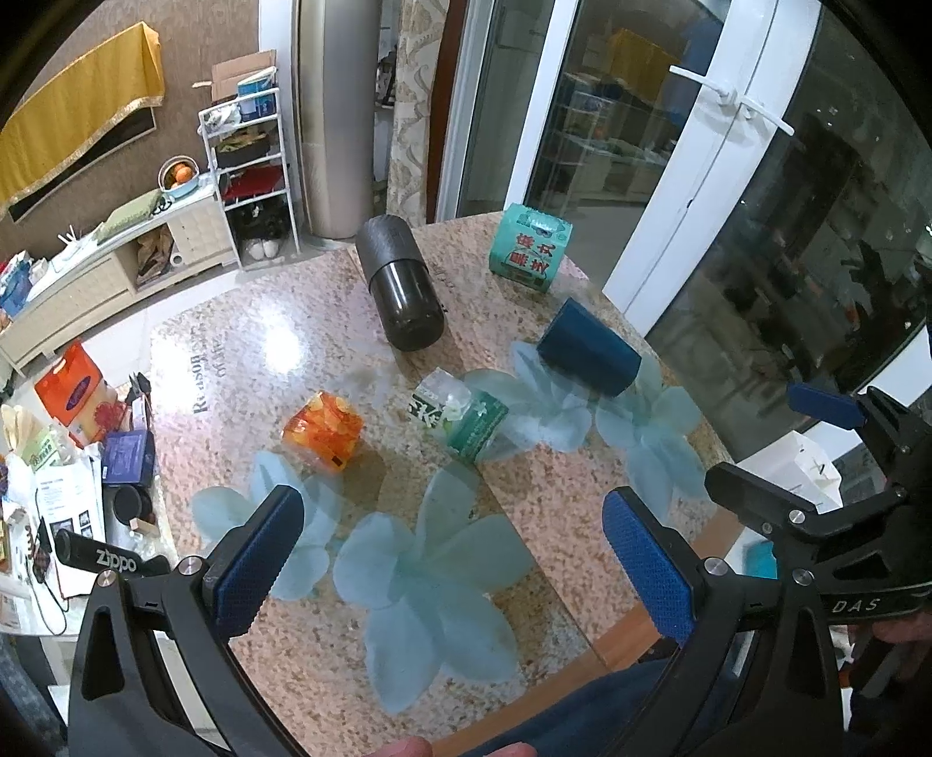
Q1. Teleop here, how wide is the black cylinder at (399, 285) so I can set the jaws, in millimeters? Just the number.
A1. 69

